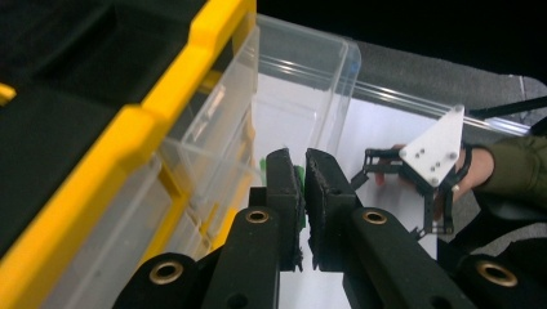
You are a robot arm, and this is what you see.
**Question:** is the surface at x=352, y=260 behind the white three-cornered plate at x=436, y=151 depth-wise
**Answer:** no

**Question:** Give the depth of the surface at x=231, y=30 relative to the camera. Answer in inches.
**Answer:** around 7.0in

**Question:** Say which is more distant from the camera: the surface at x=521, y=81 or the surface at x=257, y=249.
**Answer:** the surface at x=521, y=81

